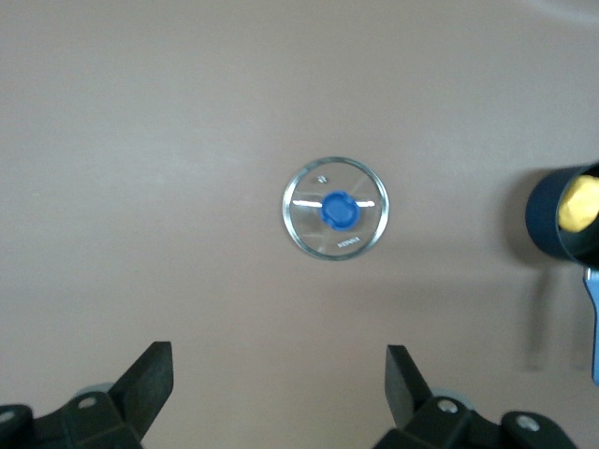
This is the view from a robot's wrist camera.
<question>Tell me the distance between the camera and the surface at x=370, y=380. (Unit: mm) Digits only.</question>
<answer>638</answer>
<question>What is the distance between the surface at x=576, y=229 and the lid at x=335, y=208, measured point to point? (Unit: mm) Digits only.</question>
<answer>394</answer>
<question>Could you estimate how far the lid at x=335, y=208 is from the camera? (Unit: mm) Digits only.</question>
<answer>550</answer>
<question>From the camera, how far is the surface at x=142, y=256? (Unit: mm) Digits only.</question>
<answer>613</answer>
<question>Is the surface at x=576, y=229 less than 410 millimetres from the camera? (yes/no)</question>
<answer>No.</answer>
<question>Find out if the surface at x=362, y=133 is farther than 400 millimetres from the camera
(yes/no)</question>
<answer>Yes.</answer>
